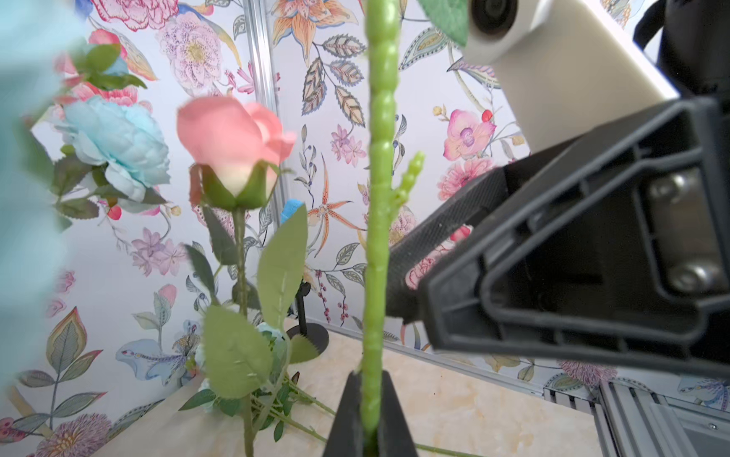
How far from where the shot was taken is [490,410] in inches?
18.76

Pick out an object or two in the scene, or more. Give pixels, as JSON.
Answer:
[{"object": "pale pink rose", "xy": [233, 143]}]

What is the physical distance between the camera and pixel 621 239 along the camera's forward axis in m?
0.075

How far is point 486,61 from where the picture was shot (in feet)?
0.360

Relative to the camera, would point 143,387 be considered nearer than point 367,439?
No

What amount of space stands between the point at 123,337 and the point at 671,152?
2.170 feet

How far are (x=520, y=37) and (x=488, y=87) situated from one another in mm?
452

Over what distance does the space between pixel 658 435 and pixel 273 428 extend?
601 mm

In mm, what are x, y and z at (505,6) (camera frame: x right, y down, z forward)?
(49, -72, 97)

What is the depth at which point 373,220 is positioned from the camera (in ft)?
0.179

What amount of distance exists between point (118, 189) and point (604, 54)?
0.809 feet

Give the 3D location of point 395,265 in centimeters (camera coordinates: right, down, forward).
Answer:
(1.0, 1.1, 9.0)

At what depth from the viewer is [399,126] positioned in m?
0.576

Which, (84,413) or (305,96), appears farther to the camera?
(305,96)

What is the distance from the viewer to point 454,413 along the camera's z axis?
1.561 ft

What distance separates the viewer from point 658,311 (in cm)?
7.0

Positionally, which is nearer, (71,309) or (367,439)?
(367,439)

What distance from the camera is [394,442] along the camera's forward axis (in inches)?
2.57
